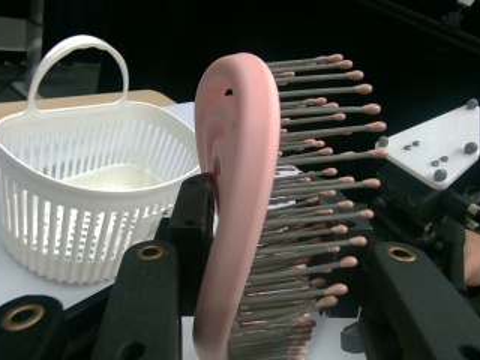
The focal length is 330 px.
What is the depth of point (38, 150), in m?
0.255
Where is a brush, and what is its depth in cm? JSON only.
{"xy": [263, 102], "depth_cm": 6.4}
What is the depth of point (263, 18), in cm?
134.7
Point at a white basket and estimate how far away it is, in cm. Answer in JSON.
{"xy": [95, 162], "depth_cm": 31.5}
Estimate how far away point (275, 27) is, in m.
1.332
